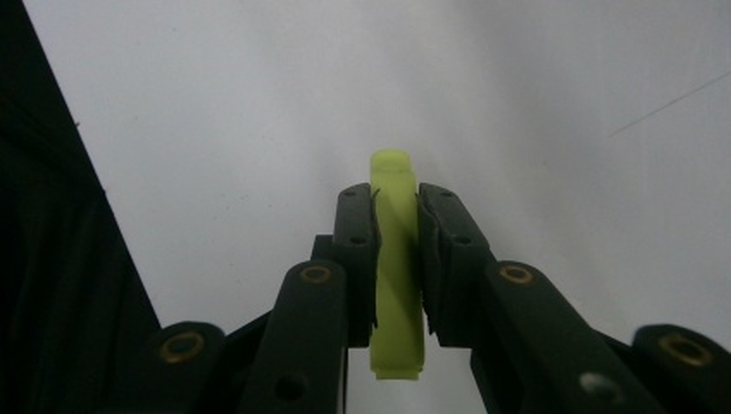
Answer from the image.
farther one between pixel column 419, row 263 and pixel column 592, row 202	Pixel column 592, row 202
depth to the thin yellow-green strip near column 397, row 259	9.6 centimetres
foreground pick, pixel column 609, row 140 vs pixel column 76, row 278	Pixel column 609, row 140
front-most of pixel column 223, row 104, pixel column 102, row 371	Pixel column 223, row 104
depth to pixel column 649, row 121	15.6 centimetres
